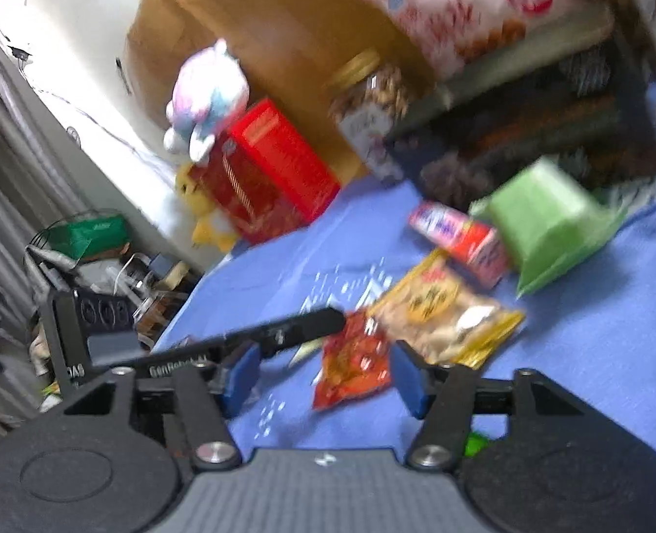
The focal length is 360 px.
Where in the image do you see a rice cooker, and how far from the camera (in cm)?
not in view
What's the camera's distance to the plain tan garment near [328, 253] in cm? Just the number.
can't see any plain tan garment
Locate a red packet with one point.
[352, 367]
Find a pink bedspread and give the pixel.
not in the image
